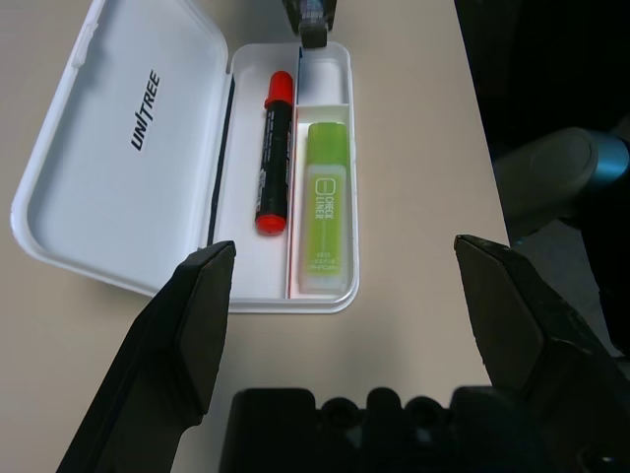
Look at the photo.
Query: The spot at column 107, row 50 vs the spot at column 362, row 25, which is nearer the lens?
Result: spot at column 107, row 50
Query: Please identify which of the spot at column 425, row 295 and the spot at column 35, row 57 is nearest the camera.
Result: spot at column 425, row 295
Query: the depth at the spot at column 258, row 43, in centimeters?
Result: 29.2
